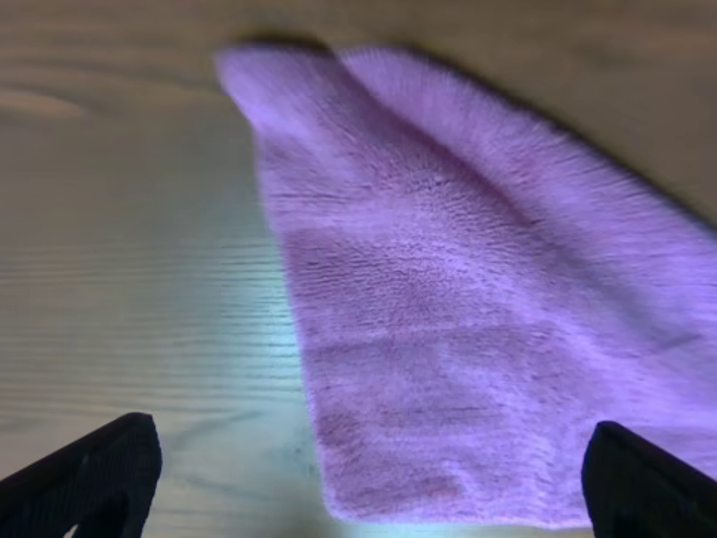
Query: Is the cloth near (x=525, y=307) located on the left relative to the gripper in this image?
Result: no
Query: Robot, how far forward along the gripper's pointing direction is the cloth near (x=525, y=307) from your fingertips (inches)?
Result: roughly 6.1 inches
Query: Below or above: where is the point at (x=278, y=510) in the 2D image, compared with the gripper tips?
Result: below
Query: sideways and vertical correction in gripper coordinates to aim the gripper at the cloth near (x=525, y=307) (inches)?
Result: right: 3.3 inches and down: 2.4 inches
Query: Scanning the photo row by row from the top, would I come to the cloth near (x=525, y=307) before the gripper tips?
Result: yes
